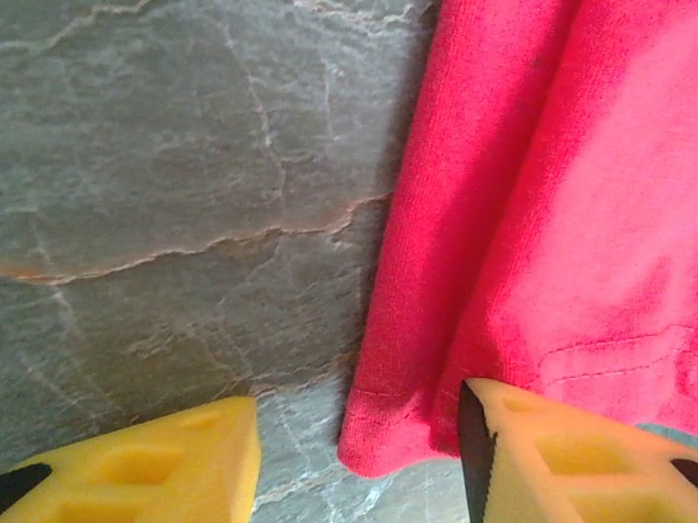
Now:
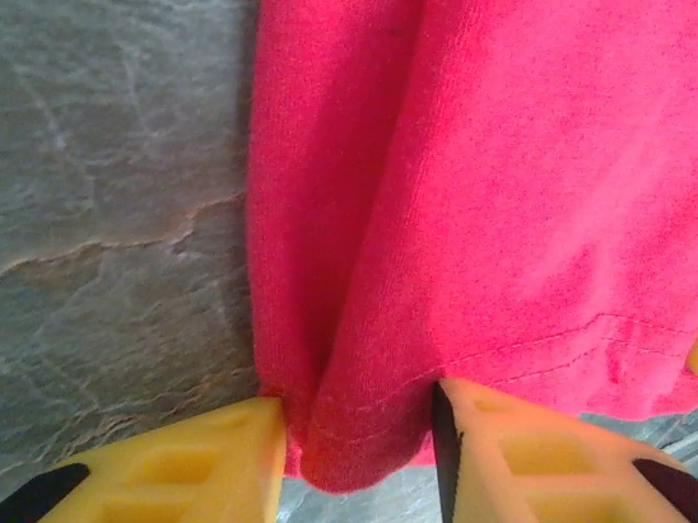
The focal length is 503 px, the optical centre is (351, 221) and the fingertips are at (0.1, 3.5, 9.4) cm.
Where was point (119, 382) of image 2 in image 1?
[270, 353]
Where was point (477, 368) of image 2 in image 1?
[567, 360]
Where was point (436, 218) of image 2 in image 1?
[549, 221]
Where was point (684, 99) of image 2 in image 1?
out of view
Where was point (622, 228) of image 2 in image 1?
[694, 244]
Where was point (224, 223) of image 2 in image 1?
[375, 217]
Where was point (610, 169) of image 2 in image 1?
[692, 189]
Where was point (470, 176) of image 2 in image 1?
[581, 187]
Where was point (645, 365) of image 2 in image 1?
out of view
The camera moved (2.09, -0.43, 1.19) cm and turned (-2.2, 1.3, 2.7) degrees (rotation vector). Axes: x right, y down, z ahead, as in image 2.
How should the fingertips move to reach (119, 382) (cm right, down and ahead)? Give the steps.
Same point in image 1: (270, 353)
Lens distortion: small
Without the rotation = (270, 353) rotated by (2.2, -1.3, -2.7) degrees = (265, 337)
Shift in x = 265 − 119 = 146 px
Pixels from centre = 265 − 351 = -86 px
Depth = (focal length × move right − pixels from centre × move ahead) / shift = (503 × 2.09 − (-86) × 1.19) / 146 = (1051.27 − (-102.34)) / 146 = 1153.61 / 146 = 7.9 cm
Right of the camera = (x − centre x) × depth / focal length = (119 − 351) × 7.9 / 503 = -3.6 cm
Down from the camera = (y − centre y) × depth / focal length = (382 − 221) × 7.9 / 503 = 2.5 cm
From the fingertips = (right, down, depth) − fingertips = (-3.6, 2.5, 7.9) − (0.1, 3.5, 9.4) = (-3.7, -1.0, -1.5) cm
Between the fingers? maybe
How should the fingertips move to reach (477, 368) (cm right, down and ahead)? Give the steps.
Same point in image 1: (567, 360)
Lens distortion: small
Without the rotation = (567, 360) rotated by (2.2, -1.3, -2.7) degrees = (557, 328)
Shift in x = 557 − 477 = 80 px
Pixels from centre = 557 − 351 = 206 px
Depth = (focal length × move right − pixels from centre × move ahead) / shift = (503 × 2.09 − 206 × 1.19) / 80 = (1051.27 − 245.14) / 80 = 806.13 / 80 = 10.1 cm
Right of the camera = (x − centre x) × depth / focal length = (477 − 351) × 10.1 / 503 = 2.5 cm
Down from the camera = (y − centre y) × depth / focal length = (368 − 221) × 10.1 / 503 = 3.0 cm
From the fingertips = (right, down, depth) − fingertips = (2.5, 3.0, 10.1) − (0.1, 3.5, 9.4) = (2.4, -0.5, 0.7) cm
Between the fingers? maybe
